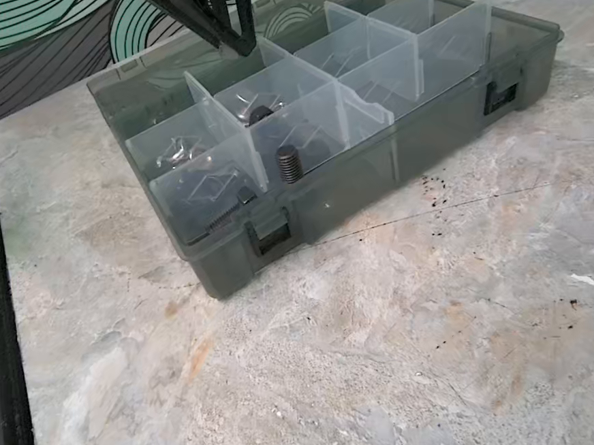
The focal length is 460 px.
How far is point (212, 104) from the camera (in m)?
0.346
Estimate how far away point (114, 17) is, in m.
0.632
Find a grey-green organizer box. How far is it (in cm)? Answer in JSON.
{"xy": [384, 69], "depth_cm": 33.8}
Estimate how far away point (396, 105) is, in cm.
36.1
